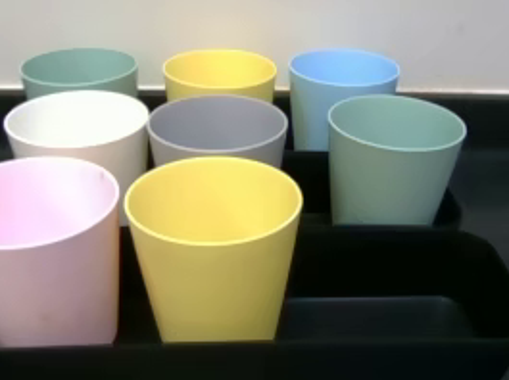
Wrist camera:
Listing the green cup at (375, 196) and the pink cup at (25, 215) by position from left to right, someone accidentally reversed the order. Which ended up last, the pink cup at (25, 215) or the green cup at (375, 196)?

the pink cup

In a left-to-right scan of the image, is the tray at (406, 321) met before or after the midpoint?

after

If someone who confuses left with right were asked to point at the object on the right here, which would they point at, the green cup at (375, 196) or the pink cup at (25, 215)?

the pink cup

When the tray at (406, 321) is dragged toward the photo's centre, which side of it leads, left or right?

left

